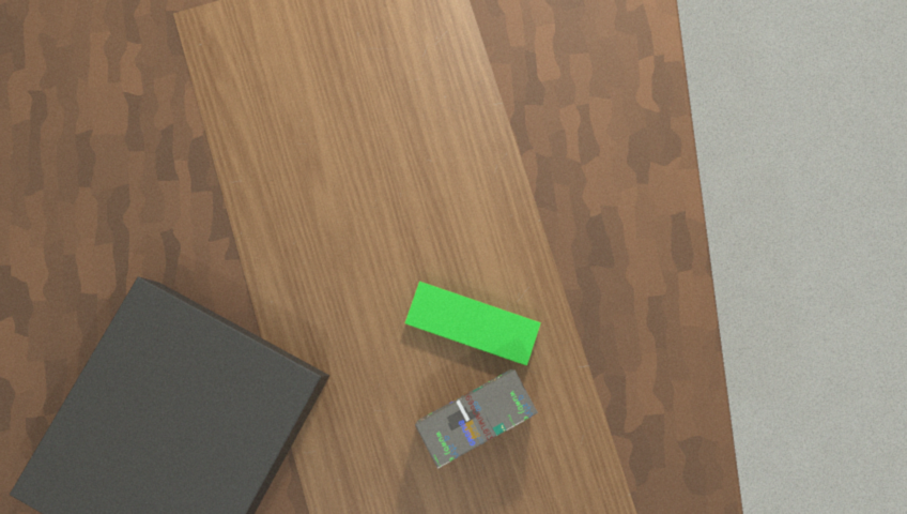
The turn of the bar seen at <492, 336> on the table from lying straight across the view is 19 deg.
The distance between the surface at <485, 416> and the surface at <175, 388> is 0.199 m.
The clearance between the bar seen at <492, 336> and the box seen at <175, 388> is 0.063 m.
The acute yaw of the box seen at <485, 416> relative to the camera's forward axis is 61 deg.
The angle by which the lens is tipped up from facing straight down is 8 deg.
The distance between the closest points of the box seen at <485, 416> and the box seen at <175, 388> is 0.068 m.
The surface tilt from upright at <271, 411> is 90 deg.
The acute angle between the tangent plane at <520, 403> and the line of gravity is 90 deg.
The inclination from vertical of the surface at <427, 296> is 90 deg.
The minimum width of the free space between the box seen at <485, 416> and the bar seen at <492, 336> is 0.006 m.
